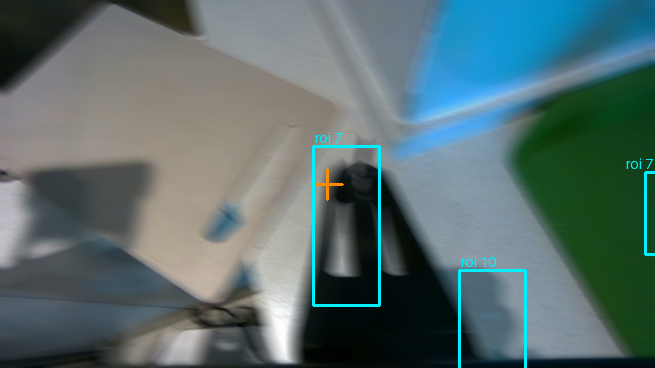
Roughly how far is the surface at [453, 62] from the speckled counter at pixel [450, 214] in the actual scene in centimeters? 15.8
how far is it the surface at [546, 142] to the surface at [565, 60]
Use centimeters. 9.0
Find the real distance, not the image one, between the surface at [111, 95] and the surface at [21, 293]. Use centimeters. 28.4
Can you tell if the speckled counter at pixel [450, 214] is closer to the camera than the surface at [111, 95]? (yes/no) yes
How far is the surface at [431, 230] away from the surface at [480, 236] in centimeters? 4.9
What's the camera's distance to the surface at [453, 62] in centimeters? 24.9
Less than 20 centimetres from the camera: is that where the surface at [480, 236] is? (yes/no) no
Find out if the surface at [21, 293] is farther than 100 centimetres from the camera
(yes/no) no
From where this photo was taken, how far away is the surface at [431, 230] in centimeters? 33.5
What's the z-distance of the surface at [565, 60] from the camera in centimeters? 31.0
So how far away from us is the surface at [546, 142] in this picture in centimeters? 36.1
